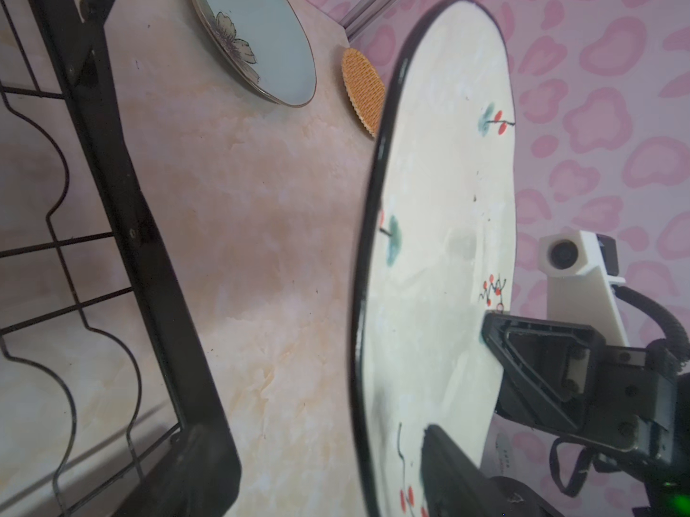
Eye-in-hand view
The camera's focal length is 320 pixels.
<question>How far away from the viewer does the spot at (459,403) sit? (in centimetres) Digits only.</question>
<answer>16.1</answer>
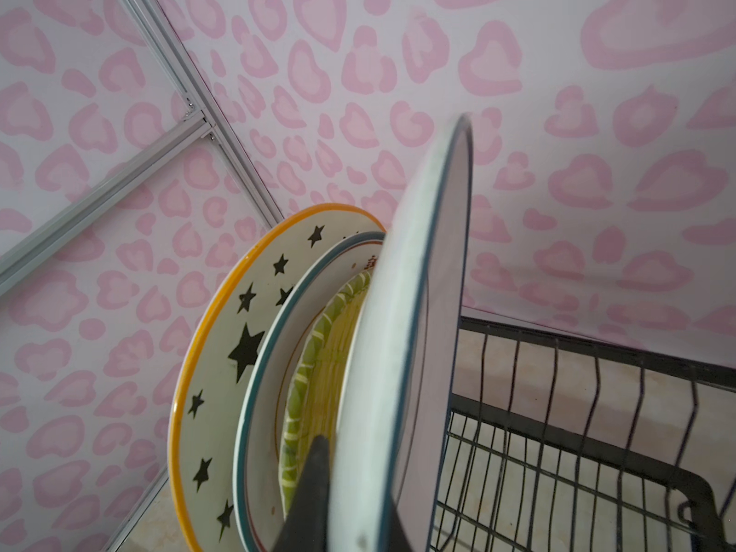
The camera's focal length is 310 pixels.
<question>How far away from the viewer does the spot at (79,240) sit? (in centimetres) Digits only.</question>
<answer>43.9</answer>
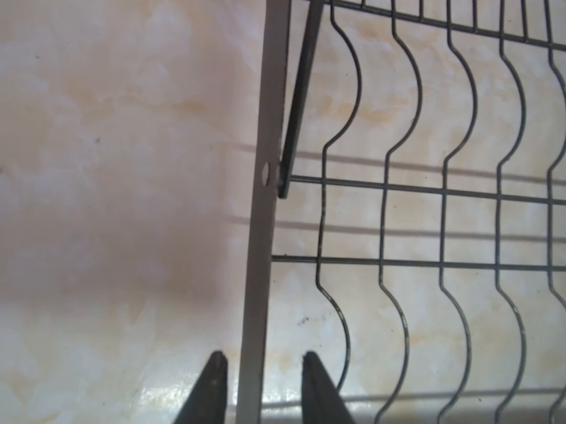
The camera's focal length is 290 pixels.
<question>How far away from the viewer does the spot at (112,395) sit? (in centimetres) Digits only.</question>
<answer>14.5</answer>
